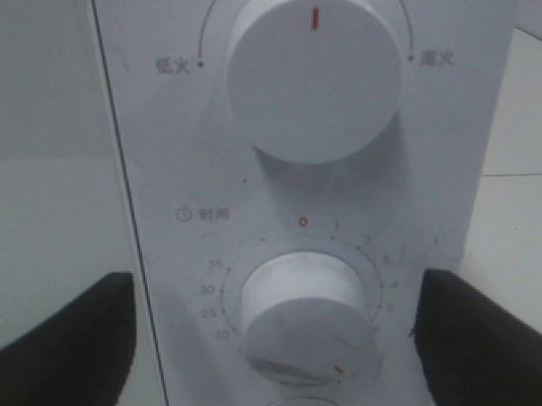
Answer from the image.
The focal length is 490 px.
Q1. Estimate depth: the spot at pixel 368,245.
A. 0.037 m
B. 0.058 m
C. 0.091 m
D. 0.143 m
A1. D

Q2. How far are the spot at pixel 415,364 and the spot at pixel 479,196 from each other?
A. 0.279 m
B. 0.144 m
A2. A

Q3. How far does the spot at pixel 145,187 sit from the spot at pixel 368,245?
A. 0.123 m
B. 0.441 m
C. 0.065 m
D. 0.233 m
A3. C

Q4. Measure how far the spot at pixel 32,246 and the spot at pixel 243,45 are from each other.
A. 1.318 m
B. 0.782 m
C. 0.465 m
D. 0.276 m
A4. D

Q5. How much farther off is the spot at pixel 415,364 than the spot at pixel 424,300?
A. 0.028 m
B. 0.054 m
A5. B

